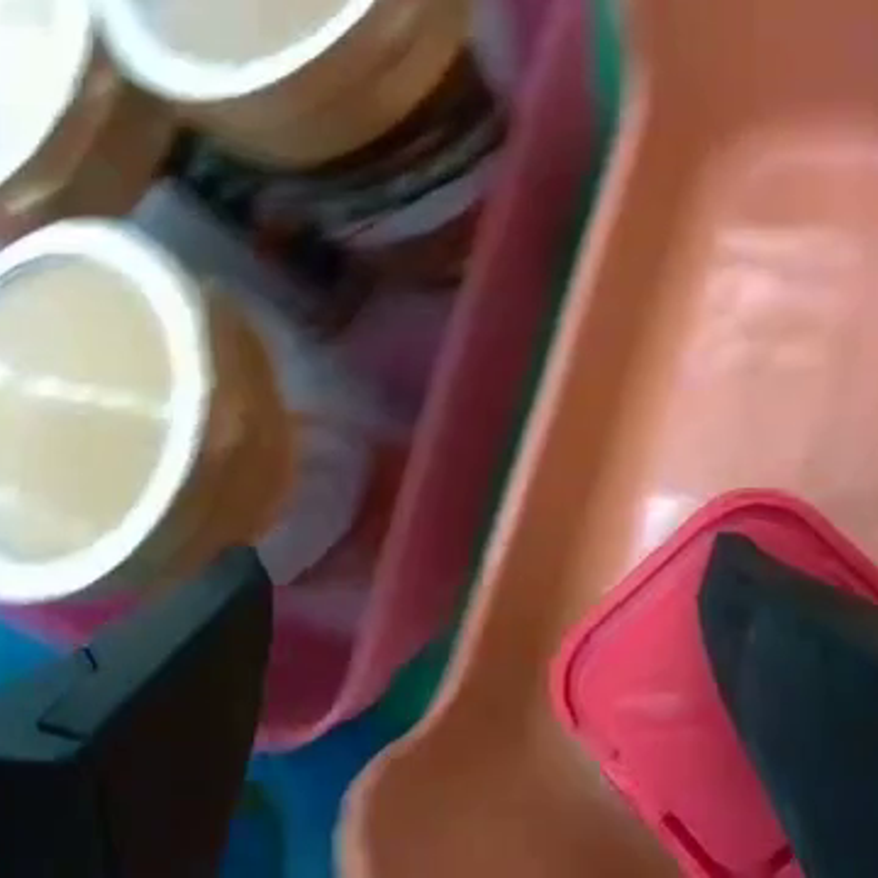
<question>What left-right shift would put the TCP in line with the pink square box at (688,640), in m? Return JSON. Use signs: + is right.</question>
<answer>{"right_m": 0.03}</answer>
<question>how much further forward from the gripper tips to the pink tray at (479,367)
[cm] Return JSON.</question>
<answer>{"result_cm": 4}</answer>
